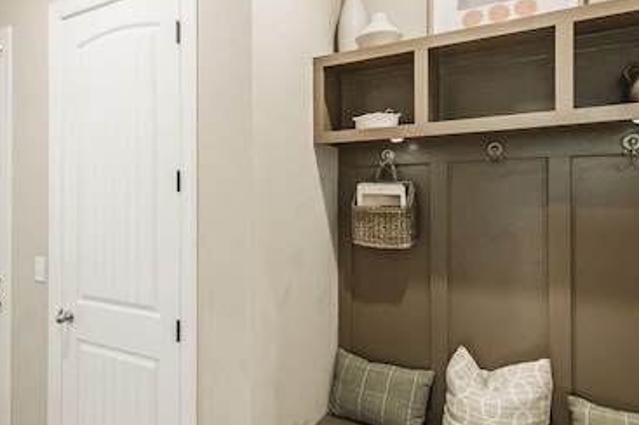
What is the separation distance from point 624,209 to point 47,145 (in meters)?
2.42

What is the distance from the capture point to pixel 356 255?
8.07 feet

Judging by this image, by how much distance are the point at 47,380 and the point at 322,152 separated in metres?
1.71

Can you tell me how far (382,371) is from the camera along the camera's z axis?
2.27 meters

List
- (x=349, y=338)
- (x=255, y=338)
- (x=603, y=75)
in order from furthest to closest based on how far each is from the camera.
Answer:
1. (x=349, y=338)
2. (x=603, y=75)
3. (x=255, y=338)

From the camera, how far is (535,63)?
7.08 ft

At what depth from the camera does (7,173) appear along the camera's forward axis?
2306 mm

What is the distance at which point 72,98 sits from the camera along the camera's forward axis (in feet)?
6.88

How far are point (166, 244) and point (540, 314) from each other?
1516 millimetres

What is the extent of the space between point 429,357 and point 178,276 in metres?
1.19

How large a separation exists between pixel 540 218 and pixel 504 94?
0.52 metres

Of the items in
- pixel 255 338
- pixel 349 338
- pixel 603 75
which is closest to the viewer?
pixel 255 338

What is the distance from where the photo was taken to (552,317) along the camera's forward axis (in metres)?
2.12

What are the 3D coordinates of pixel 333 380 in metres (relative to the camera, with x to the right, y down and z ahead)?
(0.05, 0.80, 2.38)

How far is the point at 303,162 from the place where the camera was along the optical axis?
83.1 inches

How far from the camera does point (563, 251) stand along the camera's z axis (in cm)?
211

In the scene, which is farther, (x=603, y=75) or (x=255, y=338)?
(x=603, y=75)

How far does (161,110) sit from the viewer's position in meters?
1.87

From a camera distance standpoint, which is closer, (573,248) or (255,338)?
(255,338)

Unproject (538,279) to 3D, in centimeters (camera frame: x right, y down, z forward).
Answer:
(85, 27, 216)

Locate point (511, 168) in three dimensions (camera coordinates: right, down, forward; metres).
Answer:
(0.76, -0.18, 2.19)

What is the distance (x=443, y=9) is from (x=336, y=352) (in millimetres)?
1629

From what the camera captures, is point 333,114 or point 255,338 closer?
point 255,338
